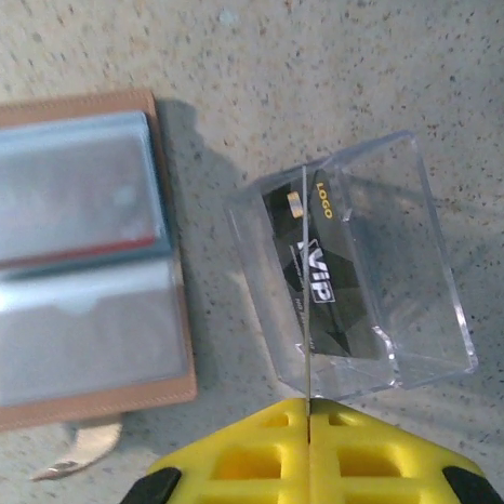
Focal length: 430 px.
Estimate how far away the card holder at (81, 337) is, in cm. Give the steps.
Real size ≈ 16.0 cm
Opposite edges: (50, 99), (92, 417)
Apparent size = √((92 − 50)² + (417 − 99)²) = 321 px
Depth = focal length × real size / apparent size = 430 × 16.0 / 321 = 21.4 cm
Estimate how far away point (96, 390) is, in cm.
20.9
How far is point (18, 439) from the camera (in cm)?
22.1
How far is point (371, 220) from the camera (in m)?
0.230
